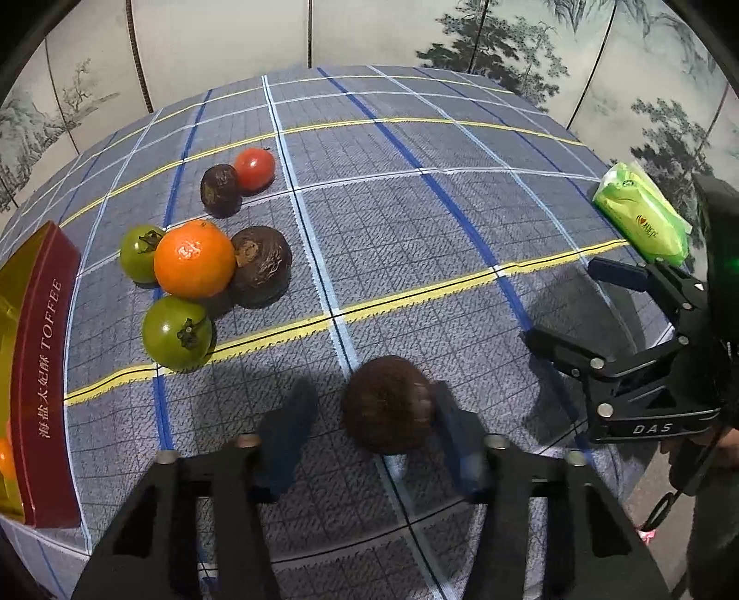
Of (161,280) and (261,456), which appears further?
(161,280)

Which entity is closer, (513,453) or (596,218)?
(513,453)

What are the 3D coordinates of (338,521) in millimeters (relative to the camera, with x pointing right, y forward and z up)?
(-14, 98, -90)

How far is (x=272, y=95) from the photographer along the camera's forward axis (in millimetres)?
299

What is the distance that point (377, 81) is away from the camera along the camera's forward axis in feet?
1.149

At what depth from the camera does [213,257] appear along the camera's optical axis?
4.08 inches

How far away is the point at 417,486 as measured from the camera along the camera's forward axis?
0.353 feet

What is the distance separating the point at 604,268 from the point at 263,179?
0.267m

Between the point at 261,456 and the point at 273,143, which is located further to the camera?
the point at 273,143

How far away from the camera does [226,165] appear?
0.513 ft

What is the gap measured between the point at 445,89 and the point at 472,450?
52.1 centimetres

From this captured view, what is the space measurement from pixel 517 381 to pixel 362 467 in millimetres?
91

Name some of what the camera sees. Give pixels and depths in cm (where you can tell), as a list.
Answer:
- green tomato (178,333): 10.1 cm
- red toffee box (44,360)
- dark brown fruit (388,404): 10.2 cm
- red tomato (254,168): 16.9 cm
- small brown fruit (220,189): 15.4 cm
- counter (415,258): 16.7 cm

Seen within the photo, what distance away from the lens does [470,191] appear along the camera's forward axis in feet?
0.681

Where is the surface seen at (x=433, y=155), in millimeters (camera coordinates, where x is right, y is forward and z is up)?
(58, 230, 146)

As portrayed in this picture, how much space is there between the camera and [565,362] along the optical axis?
0.382ft

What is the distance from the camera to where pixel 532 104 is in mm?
692

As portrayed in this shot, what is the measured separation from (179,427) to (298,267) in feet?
0.360
